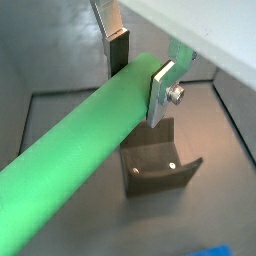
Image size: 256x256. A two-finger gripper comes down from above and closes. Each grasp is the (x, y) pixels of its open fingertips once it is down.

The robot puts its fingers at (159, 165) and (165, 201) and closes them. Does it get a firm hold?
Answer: Yes

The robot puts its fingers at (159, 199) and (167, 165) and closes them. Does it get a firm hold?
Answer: Yes

